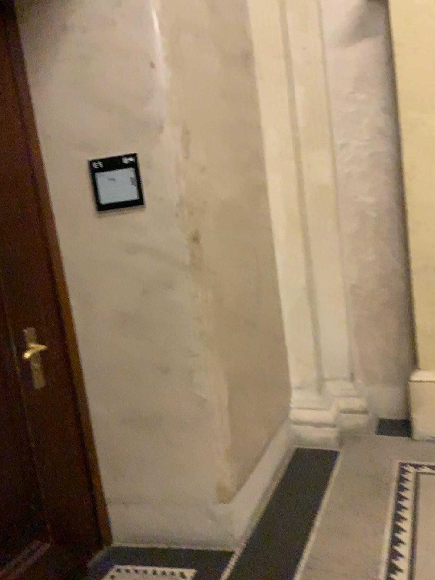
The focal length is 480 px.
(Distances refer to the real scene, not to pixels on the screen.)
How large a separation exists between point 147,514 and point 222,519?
341 millimetres

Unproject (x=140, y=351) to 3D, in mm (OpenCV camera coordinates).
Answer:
(-321, 286, 2039)

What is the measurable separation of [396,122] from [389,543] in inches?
84.0

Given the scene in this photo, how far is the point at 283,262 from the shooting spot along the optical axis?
2.83m

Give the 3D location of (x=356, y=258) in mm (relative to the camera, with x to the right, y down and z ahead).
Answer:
(874, -159, 3029)

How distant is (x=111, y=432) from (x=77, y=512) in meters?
0.36

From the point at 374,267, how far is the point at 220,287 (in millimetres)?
1289

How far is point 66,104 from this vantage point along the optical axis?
193 cm

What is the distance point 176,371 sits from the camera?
2.02 m

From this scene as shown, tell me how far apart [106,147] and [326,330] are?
5.79ft

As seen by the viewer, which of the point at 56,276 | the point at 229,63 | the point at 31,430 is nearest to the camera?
the point at 31,430

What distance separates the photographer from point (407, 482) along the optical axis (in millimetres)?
2334

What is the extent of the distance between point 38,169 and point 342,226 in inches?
72.5

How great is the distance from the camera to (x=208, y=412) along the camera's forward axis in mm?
2031

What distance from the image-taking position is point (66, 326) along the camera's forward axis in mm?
2068

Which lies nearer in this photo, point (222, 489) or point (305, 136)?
point (222, 489)

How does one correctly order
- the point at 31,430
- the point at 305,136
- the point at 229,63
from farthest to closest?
the point at 305,136, the point at 229,63, the point at 31,430

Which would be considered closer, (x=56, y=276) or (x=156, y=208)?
(x=156, y=208)

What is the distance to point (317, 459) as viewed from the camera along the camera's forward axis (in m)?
2.66

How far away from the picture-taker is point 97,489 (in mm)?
2189

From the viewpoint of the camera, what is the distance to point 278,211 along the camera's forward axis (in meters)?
2.83

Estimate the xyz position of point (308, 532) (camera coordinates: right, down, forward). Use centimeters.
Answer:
(39, 107, 207)
